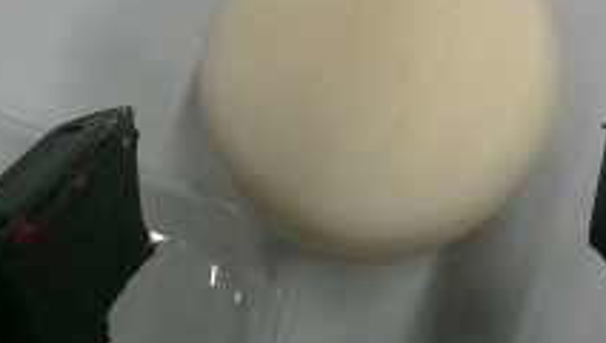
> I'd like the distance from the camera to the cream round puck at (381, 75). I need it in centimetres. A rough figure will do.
10 cm
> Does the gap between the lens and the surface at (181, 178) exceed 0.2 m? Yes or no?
no
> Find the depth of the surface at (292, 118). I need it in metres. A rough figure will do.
0.10 m
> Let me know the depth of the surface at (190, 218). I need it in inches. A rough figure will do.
6 in
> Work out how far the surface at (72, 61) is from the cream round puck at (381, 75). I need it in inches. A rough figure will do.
3 in
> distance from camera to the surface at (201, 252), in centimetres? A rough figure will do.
14 cm
